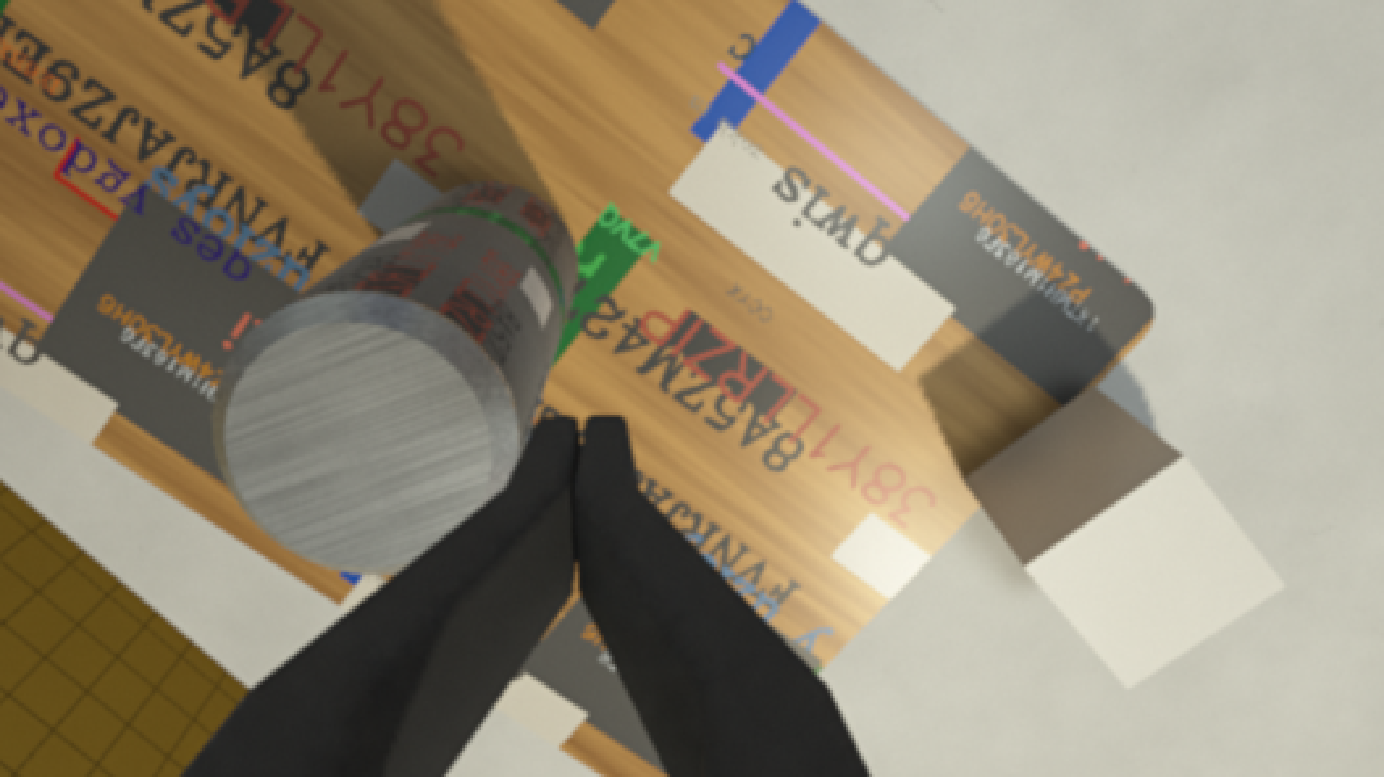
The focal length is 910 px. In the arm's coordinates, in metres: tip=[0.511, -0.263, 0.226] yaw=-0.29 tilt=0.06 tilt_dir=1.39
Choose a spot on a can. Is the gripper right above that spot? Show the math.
Can: at (400, 381)
Spot straight below the gripper: (623, 235)
Offset right in the picture ≈ -0.032 m
Offset up in the picture ≈ 0.004 m
Picture right, in the arm's axes = (cos(yaw), sin(yaw)) = (cos(-0.29), sin(-0.29)) = (0.958, -0.286)
Picture up, in the arm's axes = (-sin(yaw), cos(yaw)) = (0.286, 0.958)
Move = offset right * picture right + offset up * picture up = -0.032 * (0.958, -0.286) + 0.004 * (0.286, 0.958) = (-0.030, 0.013) m
Target = tip + move = (0.511, -0.263) + (-0.030, 0.013) = (0.481, -0.250) m
Distance to move = sqrt((-0.030)^2 + 0.013^2) = 0.033 m
Lined up (within 0.02 m)? 0.033 >= 0.02, so no
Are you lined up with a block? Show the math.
Block: at (1122, 534)
Spot straight below the gripper: (623, 235)
Offset right in the picture ≈ 0.136 m
Offset up in the picture ≈ -0.075 m
Picture right, in the arm's axes = (cos(yaw), sin(yaw)) = (cos(-0.29), sin(-0.29)) = (0.958, -0.286)
Picture up, in the arm's axes = (-sin(yaw), cos(yaw)) = (0.286, 0.958)
Move = offset right * picture right + offset up * picture up = 0.136 * (0.958, -0.286) + (-0.075) * (0.286, 0.958) = (0.109, -0.111) m
Target = tip + move = (0.511, -0.263) + (0.109, -0.111) = (0.620, -0.374) m
Distance to move = sqrt(0.109^2 + (-0.111)^2) = 0.156 m
Lined up (within 0.02 m)? 0.156 >= 0.02, so no
